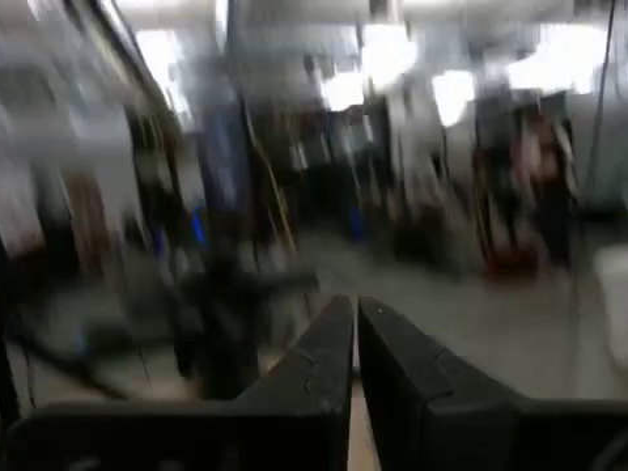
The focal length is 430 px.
By my estimate, the spot at column 588, row 377 is 2.1 m from the camera.
The distance between the lens and the spot at column 1, row 24 is 2.7 m.
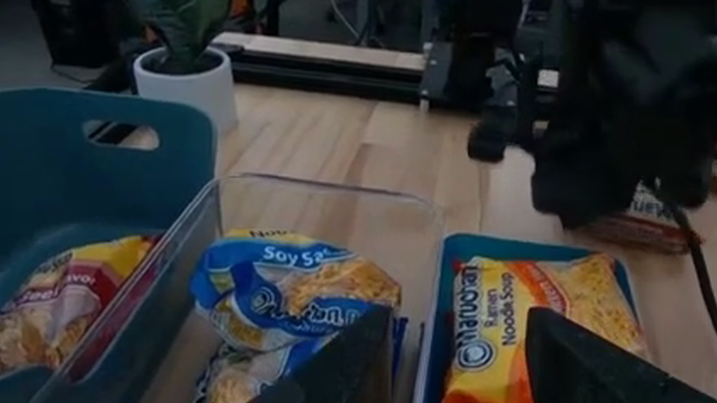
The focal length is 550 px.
By my estimate, the spot at column 468, row 100 is 0.7 m from the camera.
The distance between the lens and the spot at column 277, row 121 is 0.7 m.
